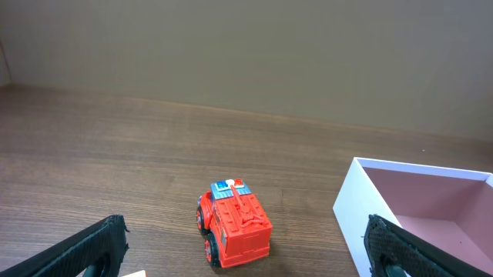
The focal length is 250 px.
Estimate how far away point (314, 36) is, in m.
0.542
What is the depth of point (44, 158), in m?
0.369
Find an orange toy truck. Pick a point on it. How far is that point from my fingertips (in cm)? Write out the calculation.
Where the fingertips would meet: pixel (244, 227), depth ≈ 9.5 cm
Orange toy truck: pixel (233, 222), depth ≈ 22.9 cm
Forward = object depth − fingertip depth = 22.9 − 9.5 = 13.4 cm
Right of the fingertips ≈ -1.1 cm
Down from the fingertips ≈ 4.3 cm
Total distance = √(forward² + right² + down²) = √(13.4² + (-1.1)² + 4.3²) = 14.1 cm
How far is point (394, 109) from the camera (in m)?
0.623
